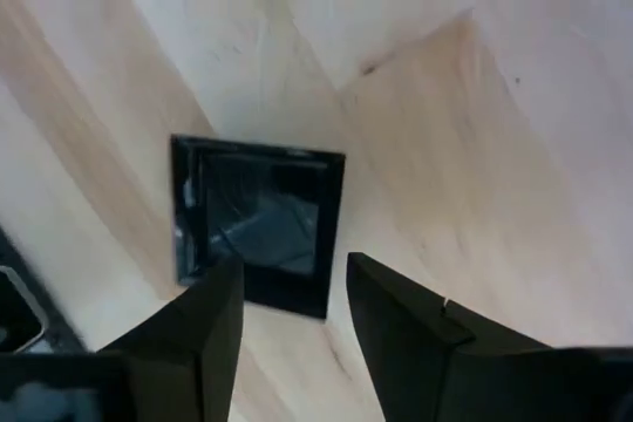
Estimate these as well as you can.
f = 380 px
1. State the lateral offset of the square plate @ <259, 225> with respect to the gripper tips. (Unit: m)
left: 0.014 metres
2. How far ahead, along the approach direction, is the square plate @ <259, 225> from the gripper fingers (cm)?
3.9 centimetres
